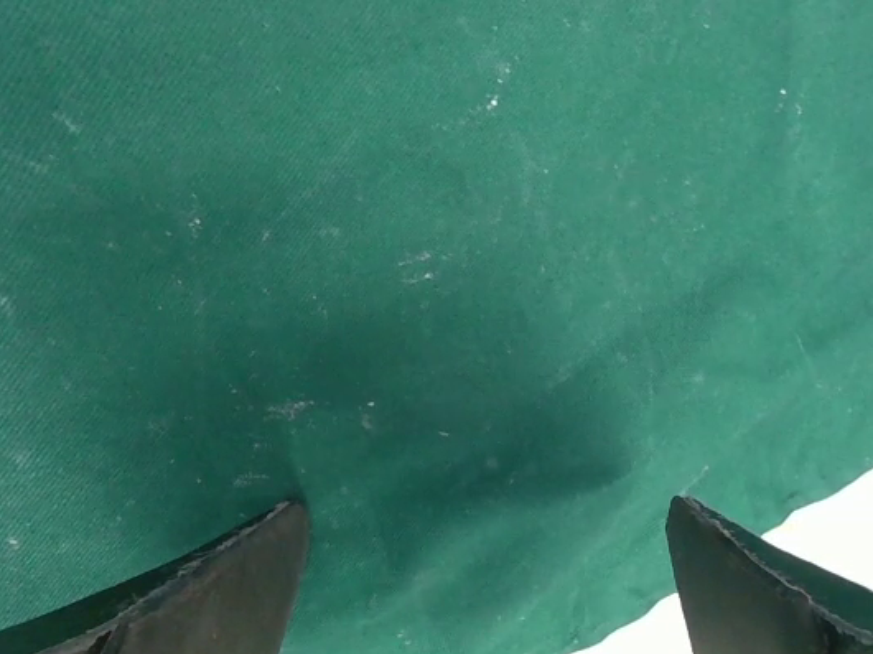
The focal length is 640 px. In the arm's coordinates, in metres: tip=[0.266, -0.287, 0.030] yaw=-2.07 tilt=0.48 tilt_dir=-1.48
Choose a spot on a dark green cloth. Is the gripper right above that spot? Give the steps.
Dark green cloth: pixel (494, 275)
Going straight down, the gripper lands at: (462, 465)
Gap right in the image: about 0.010 m
Gap up in the image: about 0.049 m
Image right, in the arm's axes = (cos(yaw), sin(yaw)) = (cos(-2.07), sin(-2.07)) = (-0.479, -0.878)
Image up, in the arm's axes = (-sin(yaw), cos(yaw)) = (0.878, -0.479)
Move = gap right * image right + gap up * image up = 0.010 * (-0.479, -0.878) + 0.049 * (0.878, -0.479) = (0.038, -0.032) m
New position = tip + move = (0.266, -0.287) + (0.038, -0.032) = (0.304, -0.319) m
Distance to move = sqrt(0.038^2 + (-0.032)^2) = 0.050 m
Lined up (within 0.02 m)? 0.050 >= 0.02, so no
